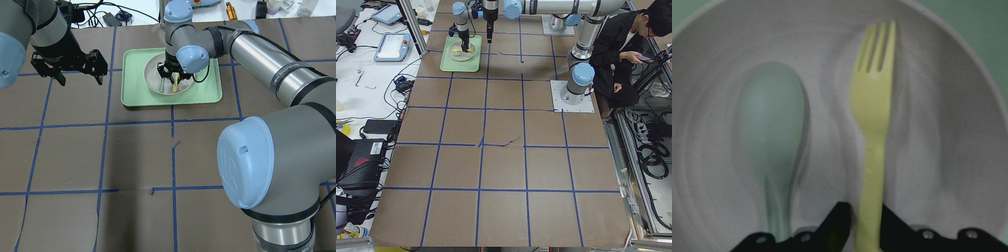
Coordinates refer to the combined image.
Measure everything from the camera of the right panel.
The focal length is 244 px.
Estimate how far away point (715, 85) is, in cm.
13.3
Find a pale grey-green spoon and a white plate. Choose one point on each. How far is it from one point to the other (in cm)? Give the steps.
Pale grey-green spoon: at (772, 115), depth ≈ 12.5 cm
White plate: at (945, 157), depth ≈ 14.0 cm
Difference in the image plane ≈ 9.8 cm
Depth difference = 14.0 - 12.5 = 1.5 cm
Total distance = √(difference in the image plane² + depth difference²) = √(9.8² + 1.5²) = 9.9 cm
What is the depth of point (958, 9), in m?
0.13
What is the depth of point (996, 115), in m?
0.11
